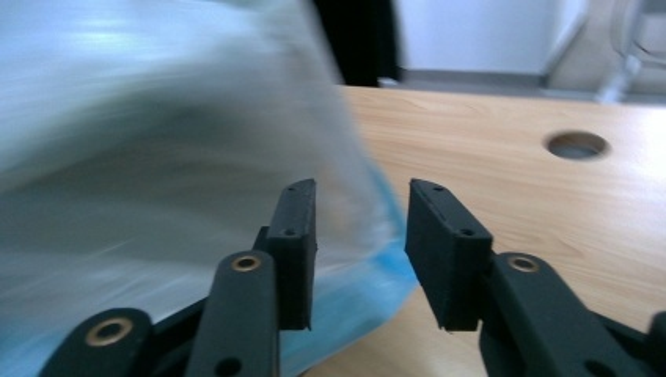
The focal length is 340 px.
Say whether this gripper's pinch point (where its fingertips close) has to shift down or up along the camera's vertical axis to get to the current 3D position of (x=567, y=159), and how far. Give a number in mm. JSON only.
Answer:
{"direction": "up", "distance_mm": 33}

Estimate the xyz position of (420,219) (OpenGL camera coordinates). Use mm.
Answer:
(24, -8, -93)

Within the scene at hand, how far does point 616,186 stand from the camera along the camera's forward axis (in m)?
0.270

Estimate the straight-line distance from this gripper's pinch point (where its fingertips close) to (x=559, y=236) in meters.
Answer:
0.209

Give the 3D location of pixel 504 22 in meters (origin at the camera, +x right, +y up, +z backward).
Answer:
(0.767, 0.734, -1.505)

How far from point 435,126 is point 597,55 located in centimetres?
182.0

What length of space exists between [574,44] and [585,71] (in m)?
0.335

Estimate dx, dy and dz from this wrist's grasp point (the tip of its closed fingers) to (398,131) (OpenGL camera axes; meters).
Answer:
(0.071, 0.075, -0.301)

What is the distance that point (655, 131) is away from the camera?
0.307m

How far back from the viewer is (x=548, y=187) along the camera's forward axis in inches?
11.25

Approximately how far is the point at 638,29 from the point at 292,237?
72.78 inches

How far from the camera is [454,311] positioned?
0.253 ft

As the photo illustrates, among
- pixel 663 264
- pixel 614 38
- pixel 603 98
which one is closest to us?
pixel 663 264

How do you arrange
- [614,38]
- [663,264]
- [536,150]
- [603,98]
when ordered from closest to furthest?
1. [663,264]
2. [536,150]
3. [603,98]
4. [614,38]

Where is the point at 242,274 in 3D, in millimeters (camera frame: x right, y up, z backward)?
(-17, -16, -64)

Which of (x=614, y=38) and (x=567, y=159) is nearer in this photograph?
(x=567, y=159)

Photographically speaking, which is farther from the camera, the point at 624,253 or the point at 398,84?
the point at 398,84

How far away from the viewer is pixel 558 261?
232 millimetres

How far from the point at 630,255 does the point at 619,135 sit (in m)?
0.146

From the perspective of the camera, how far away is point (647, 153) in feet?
0.948

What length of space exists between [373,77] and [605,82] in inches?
39.76

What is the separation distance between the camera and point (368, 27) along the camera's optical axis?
54.15 inches

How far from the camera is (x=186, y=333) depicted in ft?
0.203

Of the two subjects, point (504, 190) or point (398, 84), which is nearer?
point (504, 190)

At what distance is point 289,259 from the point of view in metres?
0.073

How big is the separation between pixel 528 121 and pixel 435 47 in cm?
156.2

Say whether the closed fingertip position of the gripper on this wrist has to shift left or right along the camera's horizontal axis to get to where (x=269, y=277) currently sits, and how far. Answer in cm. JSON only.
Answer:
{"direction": "left", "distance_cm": 2.1}
